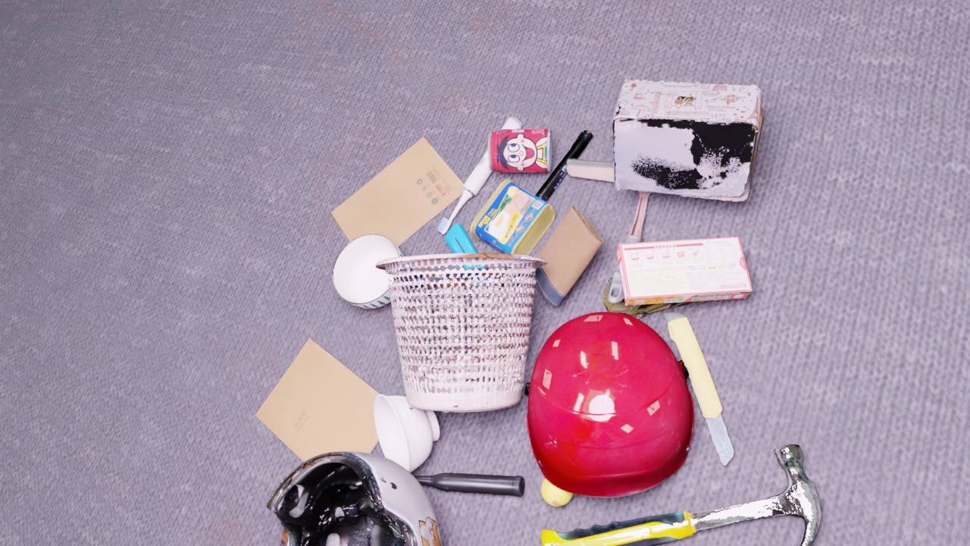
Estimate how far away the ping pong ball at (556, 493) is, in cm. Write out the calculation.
Edges: (540, 485), (570, 501)
True span ≈ 4.3 cm
Span in the image = sqrt((570 - 540)^2 + (501 - 485)^2) = 34 px
Focal length ≈ 700 px
Distance from the camera = focal length * true span / span in the image = 700 * 4.3 / 34 = 88.5 cm
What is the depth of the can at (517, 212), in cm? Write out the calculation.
Edges: (532, 193), (494, 248)
True span ≈ 10.0 cm
Span in the image = sqrt((532 - 494)^2 + (248 - 193)^2) = 67 px
Distance from the camera = focal length * true span / span in the image = 700 * 10.0 / 67 = 104.5 cm
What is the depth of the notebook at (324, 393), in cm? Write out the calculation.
Edges: (280, 378), (371, 452)
True span ≈ 17.7 cm
Span in the image = sqrt((371 - 280)^2 + (452 - 378)^2) = 117 px
Distance from the camera = focal length * true span / span in the image = 700 * 17.7 / 117 = 105.9 cm
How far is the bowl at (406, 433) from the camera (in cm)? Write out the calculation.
Edges: (406, 398), (406, 470)
True span ≈ 9.9 cm
Span in the image = 470 - 398 = 72 px
Distance from the camera = focal length * true span / span in the image = 700 * 9.9 / 72 = 96.2 cm
